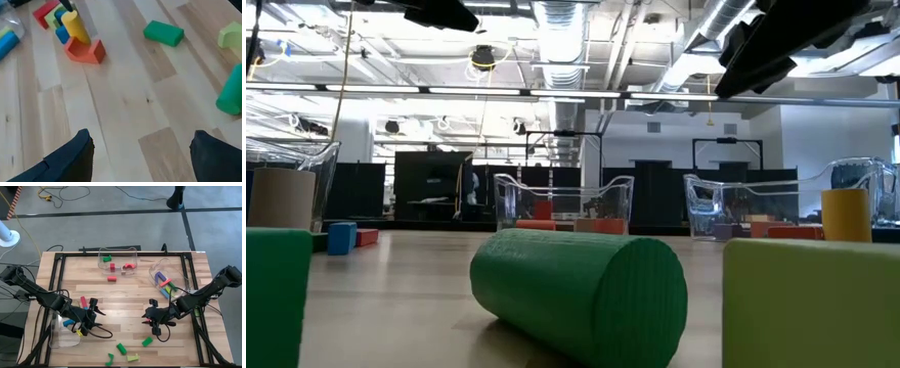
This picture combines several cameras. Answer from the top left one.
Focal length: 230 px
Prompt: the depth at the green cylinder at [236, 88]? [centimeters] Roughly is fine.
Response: 28

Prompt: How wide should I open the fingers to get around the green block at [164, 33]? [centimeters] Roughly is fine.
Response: 3

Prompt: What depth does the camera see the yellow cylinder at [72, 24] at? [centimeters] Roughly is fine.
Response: 38

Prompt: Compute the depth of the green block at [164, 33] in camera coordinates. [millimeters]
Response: 368

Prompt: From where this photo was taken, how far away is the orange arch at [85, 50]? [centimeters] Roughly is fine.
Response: 40

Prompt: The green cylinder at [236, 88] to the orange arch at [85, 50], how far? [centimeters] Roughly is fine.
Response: 24

